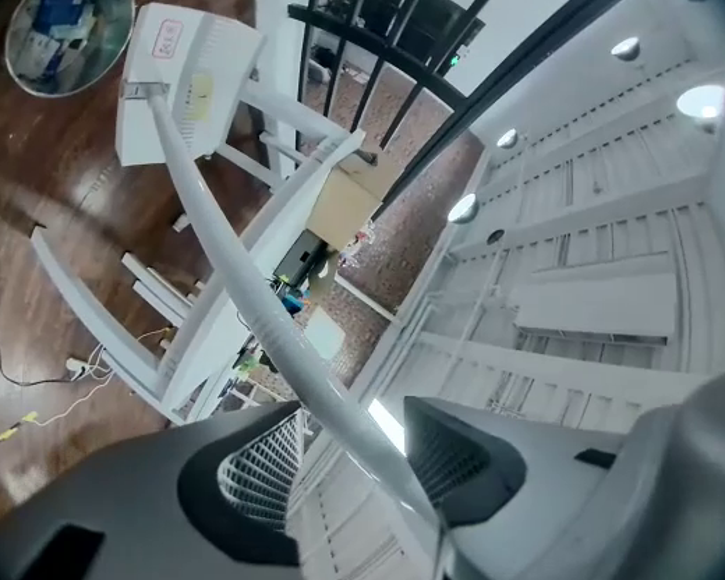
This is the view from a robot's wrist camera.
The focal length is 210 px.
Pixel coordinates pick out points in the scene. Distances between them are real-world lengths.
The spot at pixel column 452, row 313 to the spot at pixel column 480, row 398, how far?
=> 1.60m
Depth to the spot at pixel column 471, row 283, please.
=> 3.47m
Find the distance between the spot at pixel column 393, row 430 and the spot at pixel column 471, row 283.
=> 2.69m
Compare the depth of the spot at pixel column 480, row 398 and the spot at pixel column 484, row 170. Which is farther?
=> the spot at pixel column 484, row 170
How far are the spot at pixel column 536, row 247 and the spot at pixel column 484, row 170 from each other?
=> 3.54m
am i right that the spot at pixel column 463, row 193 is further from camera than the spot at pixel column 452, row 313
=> yes
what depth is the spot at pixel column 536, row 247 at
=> 2.52m
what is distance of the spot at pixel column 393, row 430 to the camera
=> 2.02m
